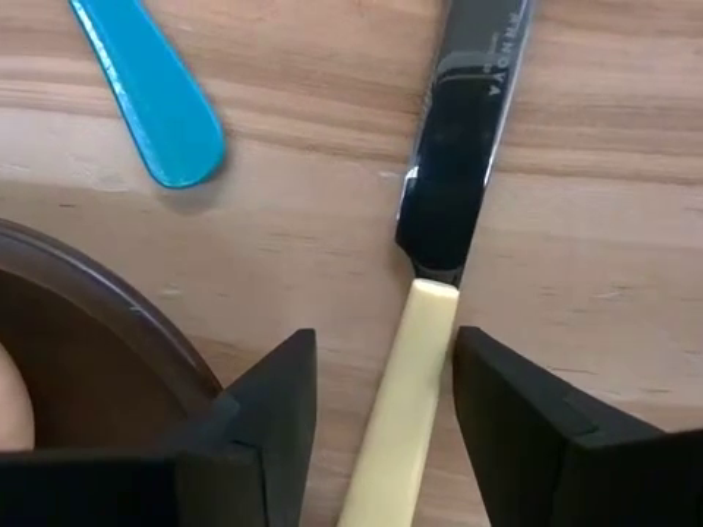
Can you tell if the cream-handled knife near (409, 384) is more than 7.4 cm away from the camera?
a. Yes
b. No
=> a. Yes
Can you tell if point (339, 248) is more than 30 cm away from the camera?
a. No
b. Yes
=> a. No
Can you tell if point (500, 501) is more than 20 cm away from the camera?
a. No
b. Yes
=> a. No
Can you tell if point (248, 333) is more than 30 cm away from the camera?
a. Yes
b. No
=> b. No
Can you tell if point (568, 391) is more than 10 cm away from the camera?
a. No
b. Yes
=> a. No
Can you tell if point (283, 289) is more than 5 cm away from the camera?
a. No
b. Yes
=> b. Yes
